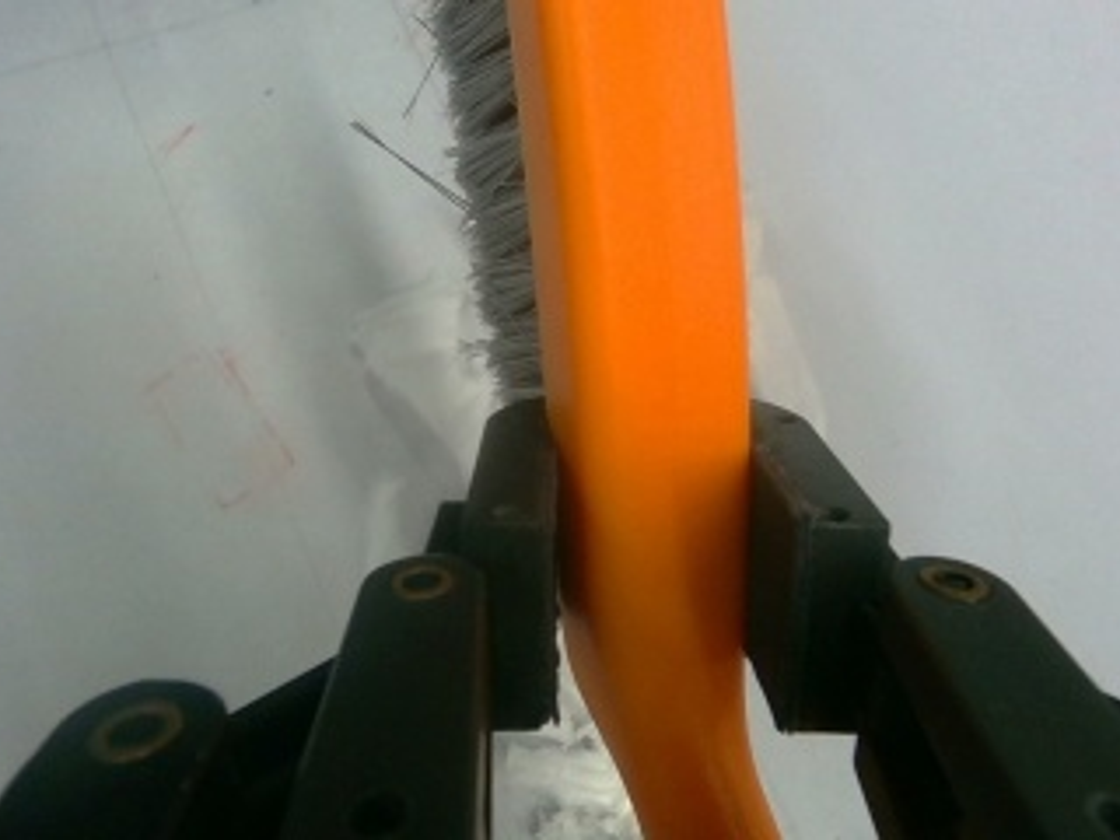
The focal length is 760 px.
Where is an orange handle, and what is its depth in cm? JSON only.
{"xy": [621, 61], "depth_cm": 8.0}
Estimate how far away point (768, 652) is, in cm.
8.4
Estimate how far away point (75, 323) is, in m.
0.219
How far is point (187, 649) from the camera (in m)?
0.202
